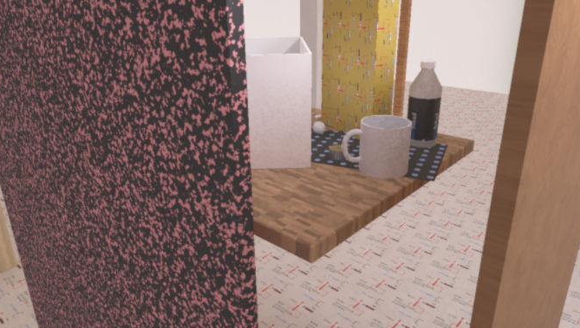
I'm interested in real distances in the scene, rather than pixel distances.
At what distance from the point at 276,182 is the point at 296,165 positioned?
2.91 inches

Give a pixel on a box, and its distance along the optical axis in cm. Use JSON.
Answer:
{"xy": [357, 59], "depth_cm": 95.2}

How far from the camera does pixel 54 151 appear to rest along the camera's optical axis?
0.80 meters

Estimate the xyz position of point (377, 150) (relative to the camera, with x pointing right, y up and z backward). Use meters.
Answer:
(0.157, 0.025, -0.783)

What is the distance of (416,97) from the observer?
918mm

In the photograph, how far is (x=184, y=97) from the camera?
45.9 centimetres

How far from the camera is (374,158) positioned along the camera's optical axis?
79.1cm

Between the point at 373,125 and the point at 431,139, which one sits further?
the point at 431,139

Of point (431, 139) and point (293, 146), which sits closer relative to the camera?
point (293, 146)

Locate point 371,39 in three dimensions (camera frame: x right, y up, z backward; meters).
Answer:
(0.169, 0.259, -0.897)

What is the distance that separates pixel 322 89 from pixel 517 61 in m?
0.77

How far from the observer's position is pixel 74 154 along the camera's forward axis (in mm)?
727

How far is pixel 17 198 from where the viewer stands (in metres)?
1.09

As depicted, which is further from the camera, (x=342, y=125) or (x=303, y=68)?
(x=342, y=125)

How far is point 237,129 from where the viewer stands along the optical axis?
421 millimetres

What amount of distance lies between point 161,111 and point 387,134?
0.42 metres

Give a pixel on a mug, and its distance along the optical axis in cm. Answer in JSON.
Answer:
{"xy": [381, 145], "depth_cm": 77.7}

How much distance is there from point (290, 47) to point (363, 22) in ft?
0.68

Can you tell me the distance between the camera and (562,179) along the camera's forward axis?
21.50 inches

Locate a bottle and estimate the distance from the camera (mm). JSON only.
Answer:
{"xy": [425, 106], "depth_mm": 915}
